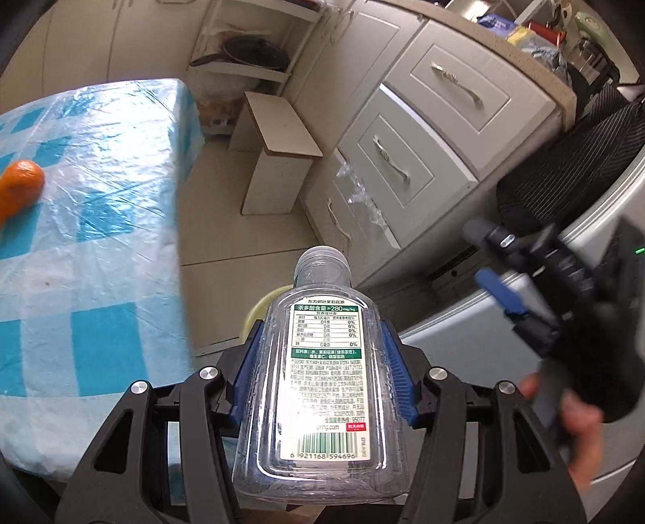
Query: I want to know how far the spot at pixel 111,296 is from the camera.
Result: 12.0 centimetres.
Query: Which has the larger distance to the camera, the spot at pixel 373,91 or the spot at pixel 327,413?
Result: The spot at pixel 373,91.
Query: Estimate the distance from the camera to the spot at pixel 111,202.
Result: 15.0 centimetres.
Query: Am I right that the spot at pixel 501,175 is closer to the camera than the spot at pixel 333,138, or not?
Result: Yes.
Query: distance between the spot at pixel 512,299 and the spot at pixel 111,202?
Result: 34.9 centimetres.
